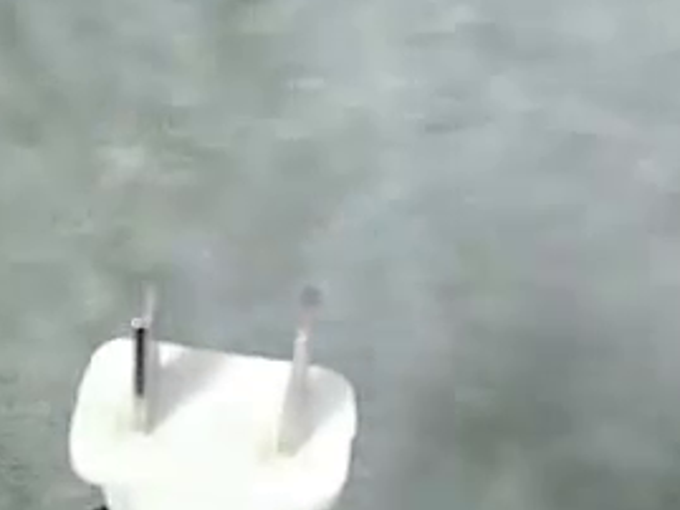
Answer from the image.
Q: depth of the spot at pixel (x=180, y=498)
A. 3.3 centimetres
B. 12.4 centimetres
C. 1.7 centimetres
D. 6.4 centimetres
A: B
Q: Relative to the camera, is the white plug at (x=211, y=438) farther off than the spot at pixel (x=491, y=1)?
A. No
B. Yes
A: A
Q: Distance of the spot at pixel (x=82, y=36) from the lens?
A. 18.9 centimetres
B. 32.0 centimetres
A: A
Q: The spot at pixel (x=319, y=26) closer than 41 centimetres to the lens?
A. Yes
B. No
A: A
Q: Judging from the image, how far is the spot at pixel (x=180, y=498) from the white plug at (x=211, y=438)? I need it in cm.
A: 0.8 centimetres
